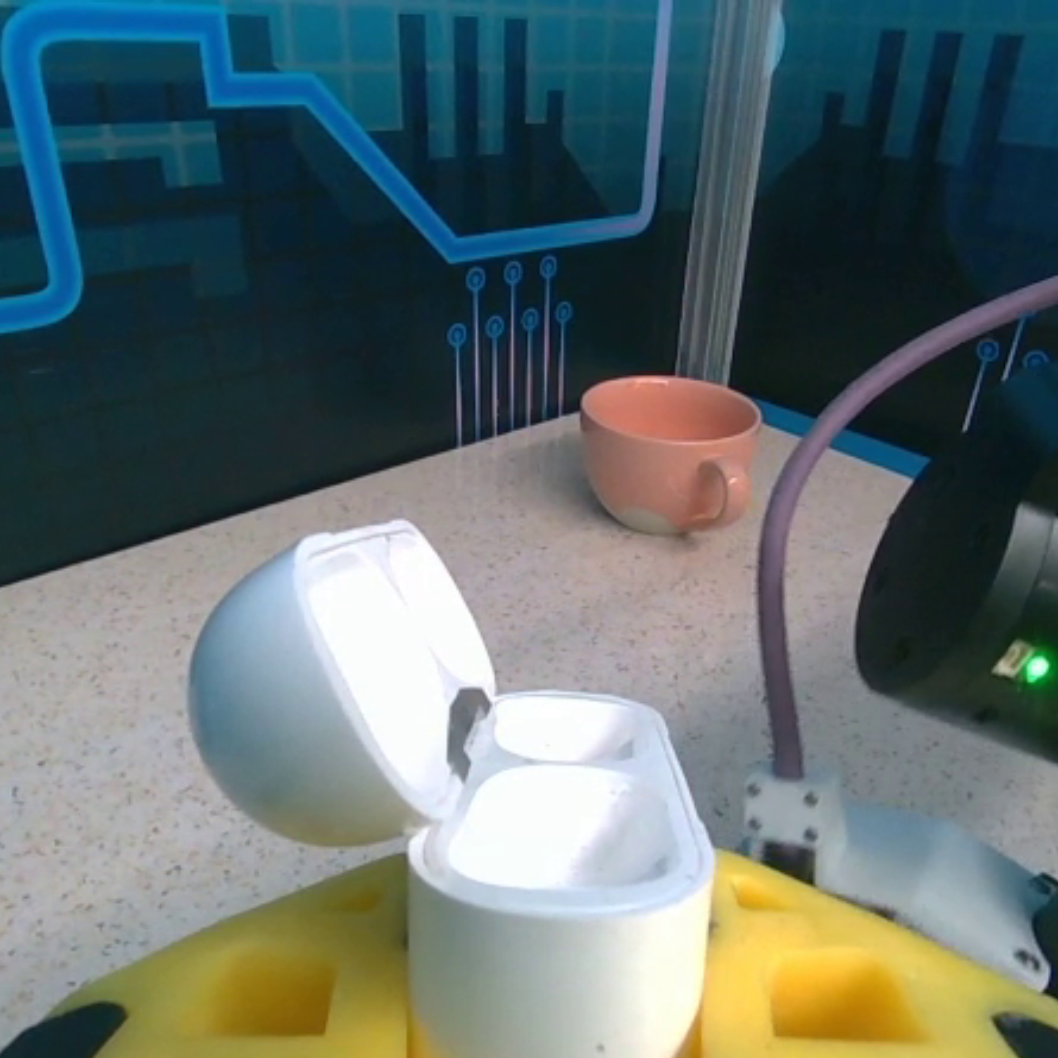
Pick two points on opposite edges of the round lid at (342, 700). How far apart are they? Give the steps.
Real size: about 2.4 cm
Edges: (284, 555), (396, 835)
Size in pixels = sqrt((396 - 284)^2 + (835 - 555)^2) = 302 px
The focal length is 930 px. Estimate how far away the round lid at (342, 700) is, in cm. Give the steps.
Distance from the camera = focal length * real size / size in pixels = 930 * 2.4 / 302 = 7.4 cm
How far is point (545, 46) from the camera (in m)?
0.65
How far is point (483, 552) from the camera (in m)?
0.59
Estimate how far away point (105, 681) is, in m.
0.46
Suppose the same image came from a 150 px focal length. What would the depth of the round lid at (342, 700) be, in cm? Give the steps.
Distance from the camera = focal length * real size / size in pixels = 150 * 2.4 / 302 = 1.2 cm
